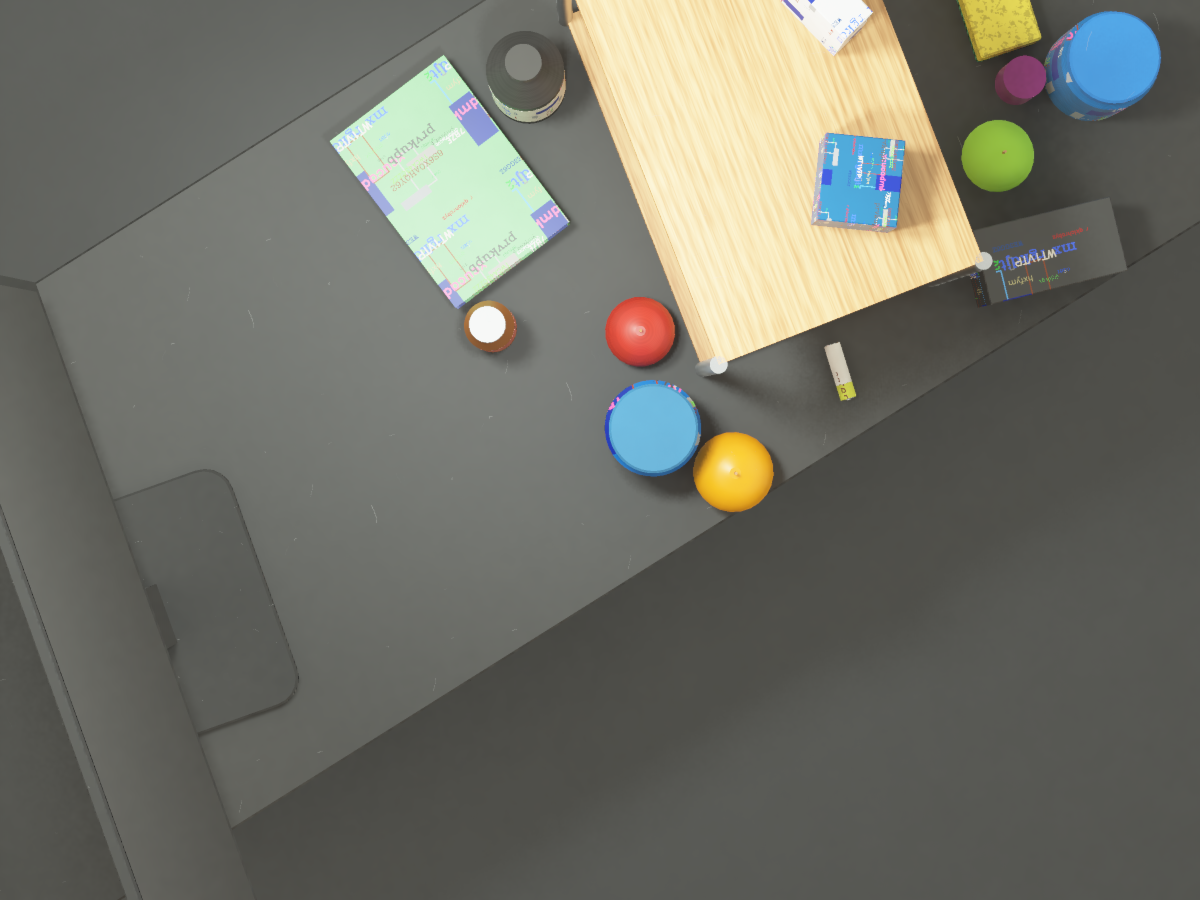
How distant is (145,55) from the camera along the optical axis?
276.4 centimetres

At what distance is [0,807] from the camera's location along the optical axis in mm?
2107

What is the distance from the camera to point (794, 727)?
2.782 m

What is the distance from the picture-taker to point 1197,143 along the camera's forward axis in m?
2.095

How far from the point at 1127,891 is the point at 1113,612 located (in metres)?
0.328

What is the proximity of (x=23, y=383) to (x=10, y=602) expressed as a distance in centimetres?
34.7

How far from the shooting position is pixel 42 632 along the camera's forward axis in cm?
162.6

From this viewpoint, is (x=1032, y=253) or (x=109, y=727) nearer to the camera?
(x=109, y=727)

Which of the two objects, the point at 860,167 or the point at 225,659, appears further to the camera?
the point at 225,659

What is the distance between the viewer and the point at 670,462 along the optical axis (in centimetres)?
199.6

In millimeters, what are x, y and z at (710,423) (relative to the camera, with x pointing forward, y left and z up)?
(2100, -98, 23)

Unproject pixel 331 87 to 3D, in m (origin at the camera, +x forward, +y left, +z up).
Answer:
(2.765, 0.312, 0.421)

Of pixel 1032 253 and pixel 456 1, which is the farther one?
pixel 456 1

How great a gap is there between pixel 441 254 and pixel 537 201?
0.095m

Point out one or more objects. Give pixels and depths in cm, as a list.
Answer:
- monitor (132,624): 190.0 cm
- book (450,182): 206.2 cm

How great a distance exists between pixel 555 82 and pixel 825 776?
1.098m

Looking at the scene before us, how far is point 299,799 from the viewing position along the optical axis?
278.3 centimetres

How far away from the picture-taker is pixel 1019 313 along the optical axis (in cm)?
209.9
